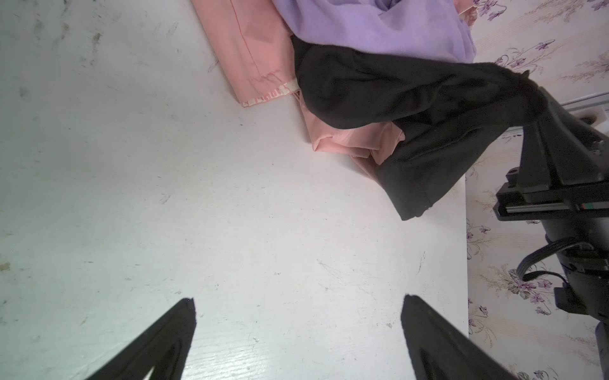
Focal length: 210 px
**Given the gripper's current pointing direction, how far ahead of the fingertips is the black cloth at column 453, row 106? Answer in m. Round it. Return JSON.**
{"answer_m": 0.15}

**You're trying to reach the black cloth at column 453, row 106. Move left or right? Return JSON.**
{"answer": "right"}

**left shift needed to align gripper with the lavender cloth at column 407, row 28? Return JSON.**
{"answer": false}

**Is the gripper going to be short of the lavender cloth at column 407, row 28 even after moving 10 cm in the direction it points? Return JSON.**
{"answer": true}

